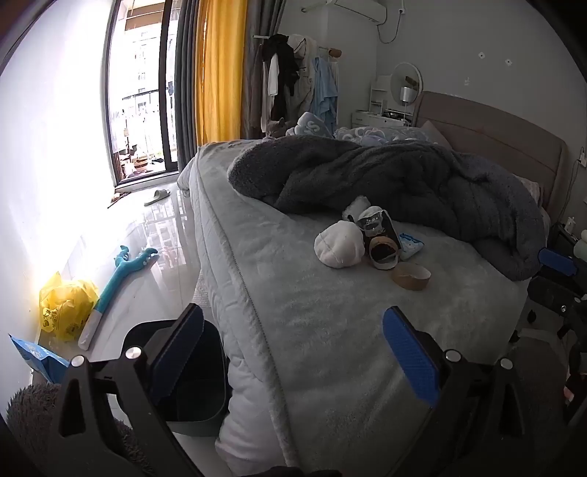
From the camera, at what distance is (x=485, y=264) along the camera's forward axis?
338mm

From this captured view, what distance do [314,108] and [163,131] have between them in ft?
4.89

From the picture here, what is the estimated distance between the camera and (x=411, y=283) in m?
0.27

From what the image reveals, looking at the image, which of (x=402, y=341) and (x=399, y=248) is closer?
(x=402, y=341)

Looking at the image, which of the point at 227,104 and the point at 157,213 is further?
the point at 227,104

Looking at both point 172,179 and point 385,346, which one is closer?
point 385,346

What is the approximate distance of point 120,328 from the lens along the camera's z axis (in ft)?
2.07

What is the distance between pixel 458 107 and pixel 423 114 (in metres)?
0.39

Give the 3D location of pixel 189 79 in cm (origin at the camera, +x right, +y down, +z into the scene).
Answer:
(-83.6, -133.4, 132.9)

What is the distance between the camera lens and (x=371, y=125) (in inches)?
82.16

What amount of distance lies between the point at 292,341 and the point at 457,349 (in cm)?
19.9

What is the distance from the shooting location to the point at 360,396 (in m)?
0.17

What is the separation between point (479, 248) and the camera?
380 mm

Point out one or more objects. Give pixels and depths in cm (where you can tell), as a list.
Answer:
- wall (55, 128)
- bin (194, 385): 50.1 cm
- floor (160, 284): 84.8 cm
- window (143, 92)

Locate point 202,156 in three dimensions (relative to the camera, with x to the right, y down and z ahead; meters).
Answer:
(-0.418, -0.407, 0.936)

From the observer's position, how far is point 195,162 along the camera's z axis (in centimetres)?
93.4

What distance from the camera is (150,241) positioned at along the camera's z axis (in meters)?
1.10

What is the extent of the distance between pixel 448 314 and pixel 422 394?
0.24 meters
